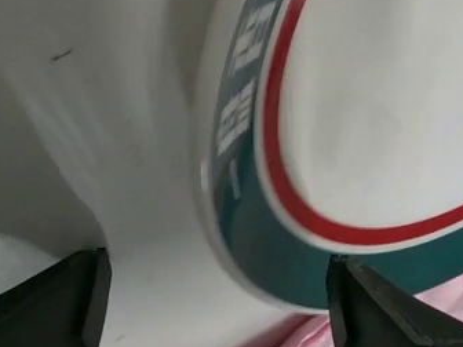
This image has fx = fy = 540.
Q: Suppose you drive the end effector forward by 6.1 centimeters. Would you still come up short of the plate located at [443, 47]?
A: No.
Q: is it lined up with the plate within 3.4 centimeters or not
A: No.
